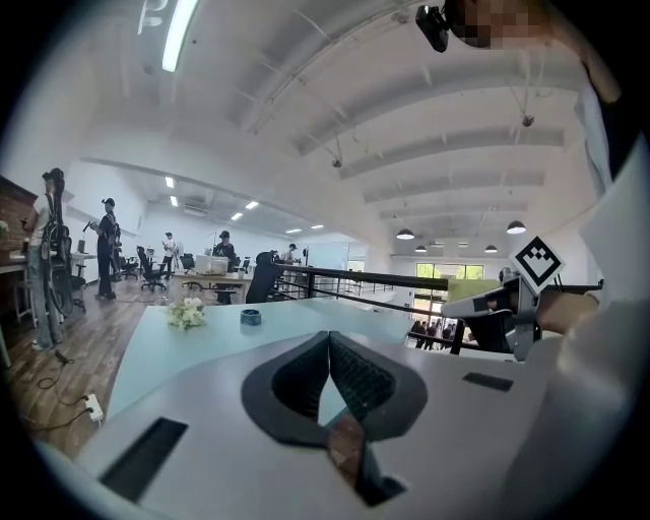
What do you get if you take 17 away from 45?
Taking 17 away from 45 leaves 28.
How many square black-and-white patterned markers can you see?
Just one
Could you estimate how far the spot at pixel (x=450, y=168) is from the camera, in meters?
It's roughly 2.9 meters from the lens.
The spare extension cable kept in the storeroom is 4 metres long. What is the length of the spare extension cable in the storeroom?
The spare extension cable is 4 metres long.
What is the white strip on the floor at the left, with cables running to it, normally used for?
Plugging in electrical devices
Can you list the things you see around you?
I see a light-coloured table, white flowers, a roll of tape, a black railing, desks, office chairs, several people and ceiling lights.
